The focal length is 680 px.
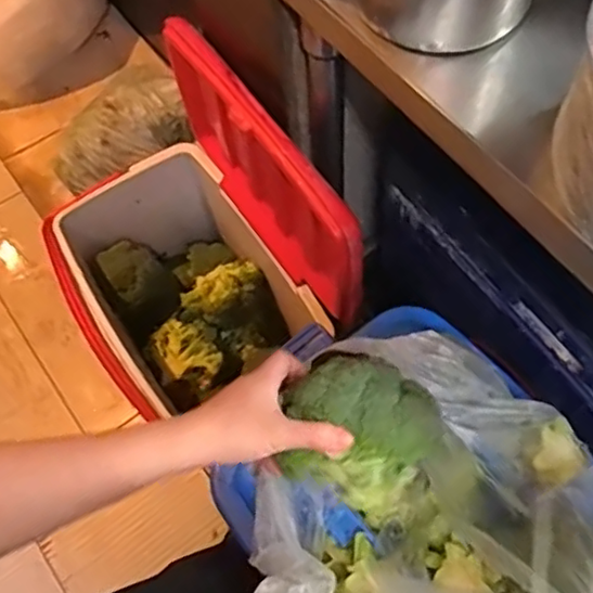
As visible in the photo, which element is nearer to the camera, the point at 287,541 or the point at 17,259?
the point at 287,541

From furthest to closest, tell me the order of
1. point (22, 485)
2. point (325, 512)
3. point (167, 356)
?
point (167, 356) → point (325, 512) → point (22, 485)

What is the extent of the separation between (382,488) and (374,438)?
0.246 feet

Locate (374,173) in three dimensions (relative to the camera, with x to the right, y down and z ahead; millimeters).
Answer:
(120, -186, 1026)

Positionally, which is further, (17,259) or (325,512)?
(17,259)

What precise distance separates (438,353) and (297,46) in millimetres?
347

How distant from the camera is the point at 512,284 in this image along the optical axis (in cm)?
78.3

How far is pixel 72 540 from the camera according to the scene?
3.907 ft

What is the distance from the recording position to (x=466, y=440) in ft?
2.00

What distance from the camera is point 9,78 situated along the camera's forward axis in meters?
1.58

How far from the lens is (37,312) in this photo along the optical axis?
140.9 centimetres

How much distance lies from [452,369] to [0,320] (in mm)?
1099

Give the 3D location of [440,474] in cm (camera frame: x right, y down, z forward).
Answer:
(13.6, 16.7, 63.4)

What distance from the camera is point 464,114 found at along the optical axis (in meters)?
0.62

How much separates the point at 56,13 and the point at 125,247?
0.65m

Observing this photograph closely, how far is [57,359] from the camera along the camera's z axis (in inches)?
54.60

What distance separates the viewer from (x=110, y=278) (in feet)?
3.78

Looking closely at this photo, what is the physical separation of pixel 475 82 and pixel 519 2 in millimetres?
74

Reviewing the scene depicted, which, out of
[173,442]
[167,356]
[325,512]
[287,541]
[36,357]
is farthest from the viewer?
[36,357]

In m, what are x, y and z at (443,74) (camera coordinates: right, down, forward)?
(0.129, -0.194, 0.584)

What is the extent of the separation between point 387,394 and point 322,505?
0.17 meters

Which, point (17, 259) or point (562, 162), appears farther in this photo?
point (17, 259)

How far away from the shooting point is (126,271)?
1156 mm
